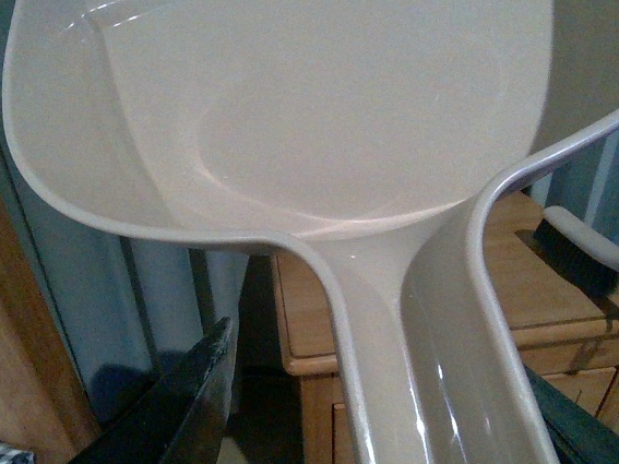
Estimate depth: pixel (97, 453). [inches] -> Approximately 2.4 in.
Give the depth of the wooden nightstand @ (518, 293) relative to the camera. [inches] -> About 22.0 in.
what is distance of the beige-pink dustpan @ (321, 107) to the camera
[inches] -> 6.9 in.
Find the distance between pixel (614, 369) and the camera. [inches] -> Maybe 22.4 in.
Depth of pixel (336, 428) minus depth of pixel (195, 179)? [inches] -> 14.6 in behind.
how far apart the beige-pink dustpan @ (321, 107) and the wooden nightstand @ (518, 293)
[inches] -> Roughly 18.9 in.
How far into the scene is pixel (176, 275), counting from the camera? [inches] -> Close to 31.1 in.
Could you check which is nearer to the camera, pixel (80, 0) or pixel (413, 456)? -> Pixel (413, 456) is in front.
